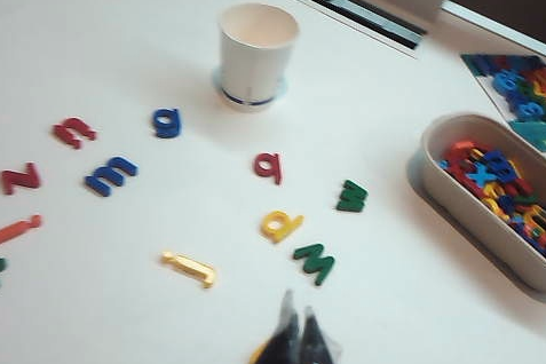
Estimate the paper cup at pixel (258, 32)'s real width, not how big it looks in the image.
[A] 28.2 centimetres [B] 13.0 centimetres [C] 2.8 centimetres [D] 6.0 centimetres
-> [D] 6.0 centimetres
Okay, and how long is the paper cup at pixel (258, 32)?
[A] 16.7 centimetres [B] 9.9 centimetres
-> [B] 9.9 centimetres
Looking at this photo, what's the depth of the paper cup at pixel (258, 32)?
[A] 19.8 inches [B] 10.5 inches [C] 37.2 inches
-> [A] 19.8 inches
